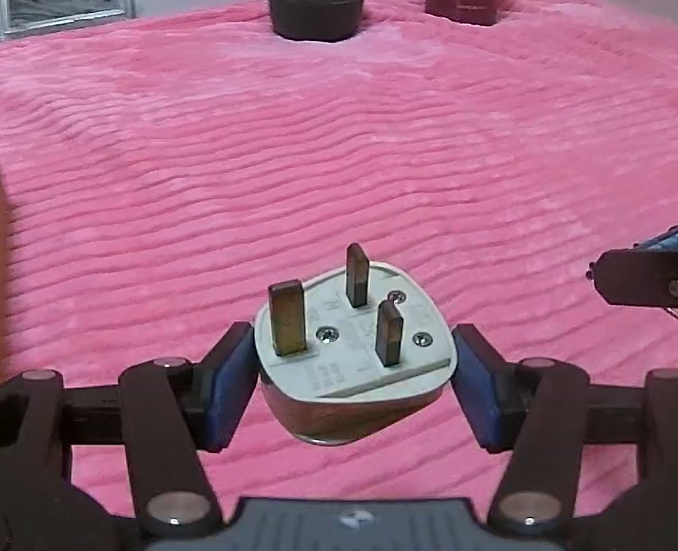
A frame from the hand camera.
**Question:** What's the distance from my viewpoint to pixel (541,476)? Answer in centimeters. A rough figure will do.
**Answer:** It's roughly 7cm from the lens.

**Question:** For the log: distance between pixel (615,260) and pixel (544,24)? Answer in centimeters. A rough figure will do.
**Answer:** It's about 73cm.

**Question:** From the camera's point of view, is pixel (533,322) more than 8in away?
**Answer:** Yes

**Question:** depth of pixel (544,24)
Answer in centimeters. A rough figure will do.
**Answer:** Roughly 79cm from the viewpoint.

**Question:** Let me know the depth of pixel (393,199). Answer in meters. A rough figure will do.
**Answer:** 0.43m.

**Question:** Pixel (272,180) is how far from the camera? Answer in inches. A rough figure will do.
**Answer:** Roughly 18in from the viewpoint.

